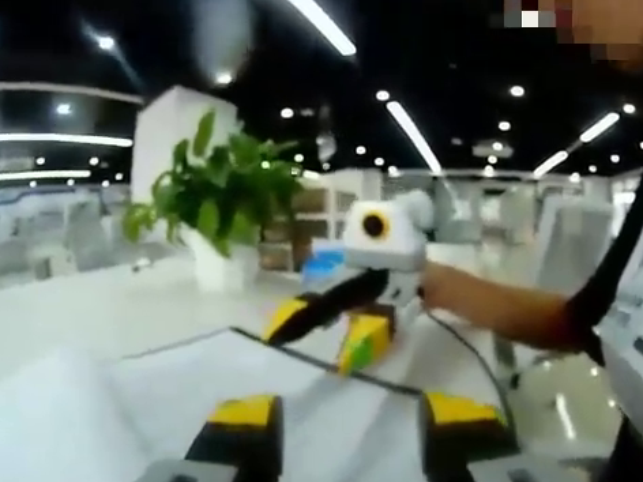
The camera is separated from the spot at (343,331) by 35 centimeters.
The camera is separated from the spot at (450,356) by 26 centimeters.
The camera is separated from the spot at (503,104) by 276 centimeters.
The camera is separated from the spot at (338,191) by 65 centimeters.
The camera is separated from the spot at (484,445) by 6 centimeters.
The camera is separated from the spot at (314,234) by 65 centimeters.
